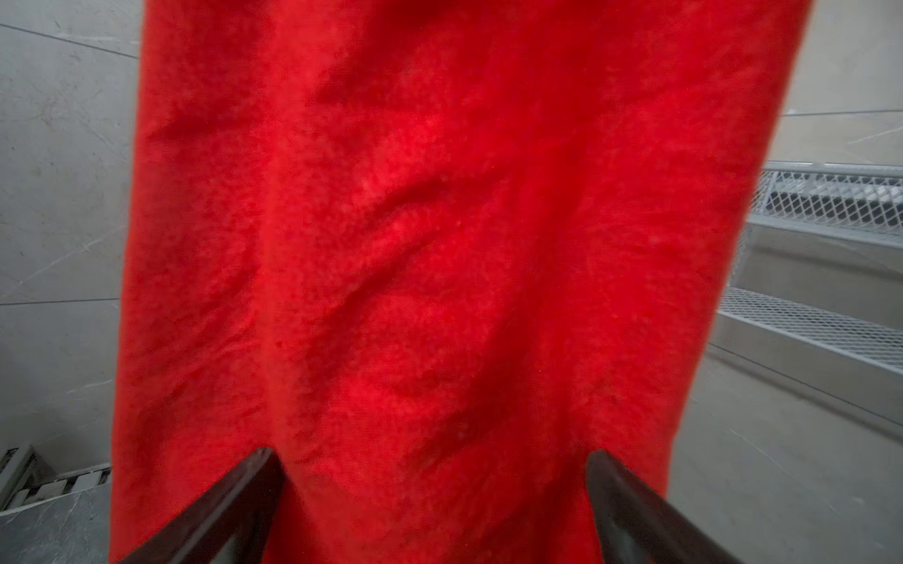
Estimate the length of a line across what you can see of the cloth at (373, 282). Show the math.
Actual size ≈ 15.9 cm
Edge pixels: (122, 282), (724, 282)
Size in the image = 724 − 122 = 602 px
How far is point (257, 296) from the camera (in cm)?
8.4
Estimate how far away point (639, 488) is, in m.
0.074
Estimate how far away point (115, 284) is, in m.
0.380
